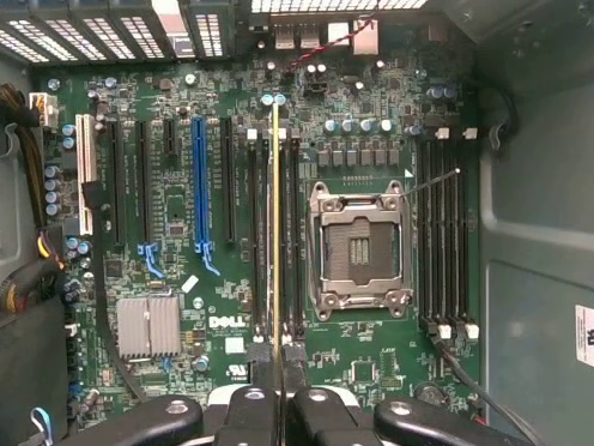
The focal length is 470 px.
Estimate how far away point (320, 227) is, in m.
0.347
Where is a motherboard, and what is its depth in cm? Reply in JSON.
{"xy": [376, 234], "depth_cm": 35.0}
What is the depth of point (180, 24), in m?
0.270
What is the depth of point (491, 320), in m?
0.345
